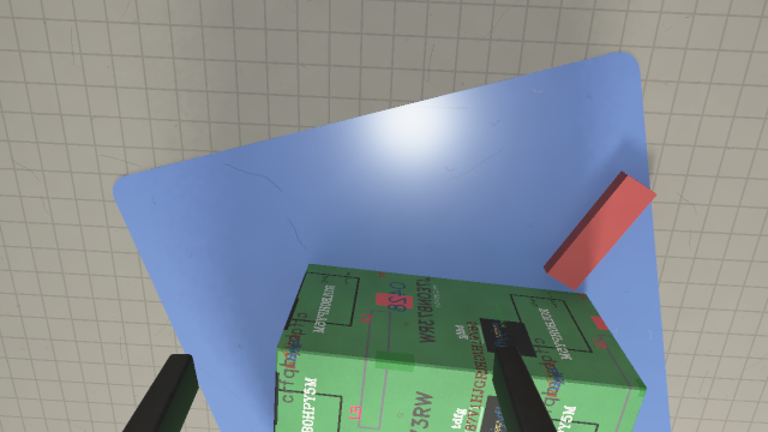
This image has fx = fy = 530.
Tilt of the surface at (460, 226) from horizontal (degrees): 0
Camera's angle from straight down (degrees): 21
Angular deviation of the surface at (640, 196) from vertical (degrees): 90
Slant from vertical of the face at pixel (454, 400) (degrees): 90
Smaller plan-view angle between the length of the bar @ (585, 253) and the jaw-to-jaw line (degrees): 58
